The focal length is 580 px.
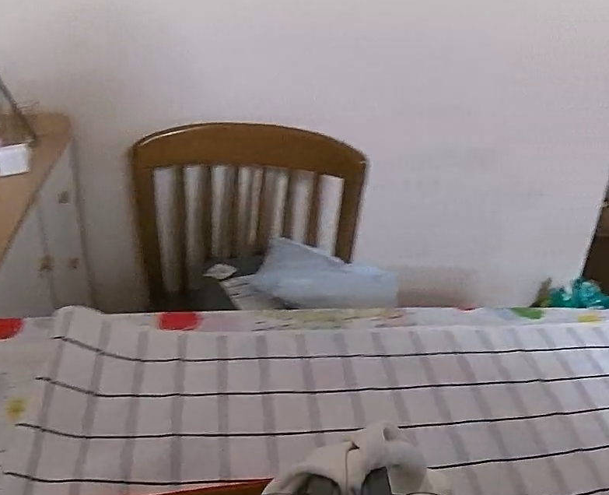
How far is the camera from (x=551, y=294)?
151.5 cm

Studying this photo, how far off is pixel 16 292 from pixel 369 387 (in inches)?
18.98

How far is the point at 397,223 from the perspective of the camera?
1334mm

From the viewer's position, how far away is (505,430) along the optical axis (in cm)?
46.8

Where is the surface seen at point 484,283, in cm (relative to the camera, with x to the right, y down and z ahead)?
(46.4, 8.8, 146.0)

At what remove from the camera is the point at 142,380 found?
0.50 m

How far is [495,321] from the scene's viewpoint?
61.4 cm

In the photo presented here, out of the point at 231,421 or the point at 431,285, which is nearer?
the point at 231,421

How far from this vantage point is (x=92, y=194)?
3.829 feet

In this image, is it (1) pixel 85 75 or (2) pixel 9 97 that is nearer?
(2) pixel 9 97

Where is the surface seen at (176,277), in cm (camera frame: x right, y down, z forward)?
(-27.3, 6.0, 122.8)

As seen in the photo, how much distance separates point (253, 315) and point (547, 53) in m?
0.98

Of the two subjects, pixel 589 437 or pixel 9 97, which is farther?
pixel 9 97

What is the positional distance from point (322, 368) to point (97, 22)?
841 millimetres

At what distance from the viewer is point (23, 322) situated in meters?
0.56

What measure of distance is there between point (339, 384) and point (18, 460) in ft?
0.94

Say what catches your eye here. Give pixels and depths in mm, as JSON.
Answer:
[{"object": "striped sheet", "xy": [432, 388], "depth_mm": 512}]

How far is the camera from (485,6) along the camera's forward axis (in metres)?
1.12
